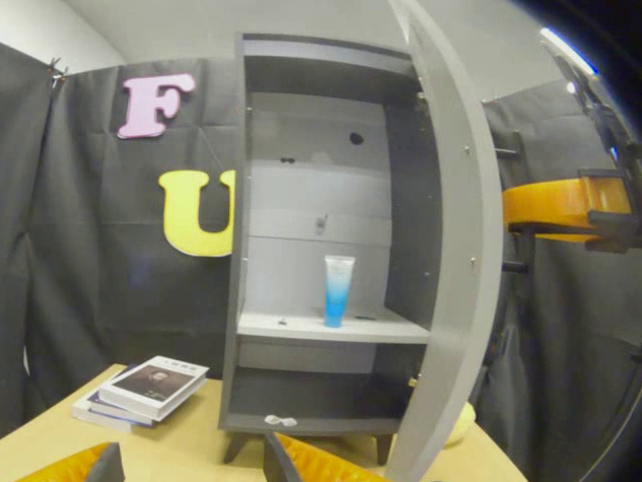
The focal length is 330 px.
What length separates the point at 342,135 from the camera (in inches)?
35.35

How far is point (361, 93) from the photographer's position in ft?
2.707

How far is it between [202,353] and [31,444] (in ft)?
2.205

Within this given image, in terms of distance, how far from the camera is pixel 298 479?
92 millimetres

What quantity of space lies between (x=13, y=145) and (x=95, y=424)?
1158 millimetres

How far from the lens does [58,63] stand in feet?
3.219

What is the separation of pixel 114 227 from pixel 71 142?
473 millimetres

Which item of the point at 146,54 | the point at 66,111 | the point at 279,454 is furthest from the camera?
the point at 146,54

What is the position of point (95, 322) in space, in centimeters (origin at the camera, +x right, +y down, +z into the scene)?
(-78.3, 32.2, 90.5)

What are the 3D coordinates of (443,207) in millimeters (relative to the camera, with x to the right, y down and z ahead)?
(240, -76, 586)

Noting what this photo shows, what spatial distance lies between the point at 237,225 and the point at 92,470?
46.3 cm

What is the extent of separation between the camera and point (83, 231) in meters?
0.913

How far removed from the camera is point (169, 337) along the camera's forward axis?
0.967m

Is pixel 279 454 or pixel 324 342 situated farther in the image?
pixel 324 342

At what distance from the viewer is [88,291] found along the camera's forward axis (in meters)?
0.897

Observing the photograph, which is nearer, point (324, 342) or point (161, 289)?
point (324, 342)

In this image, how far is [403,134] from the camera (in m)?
0.792

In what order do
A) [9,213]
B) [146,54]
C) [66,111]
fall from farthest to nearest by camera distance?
1. [146,54]
2. [66,111]
3. [9,213]

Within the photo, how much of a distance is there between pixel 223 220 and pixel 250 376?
578 millimetres

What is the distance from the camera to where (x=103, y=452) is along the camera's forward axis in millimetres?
90

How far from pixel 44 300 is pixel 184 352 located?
0.573m

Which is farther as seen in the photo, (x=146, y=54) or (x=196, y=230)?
(x=146, y=54)

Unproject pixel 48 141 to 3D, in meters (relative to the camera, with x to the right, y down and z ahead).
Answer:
(-1.008, -0.519, 0.898)
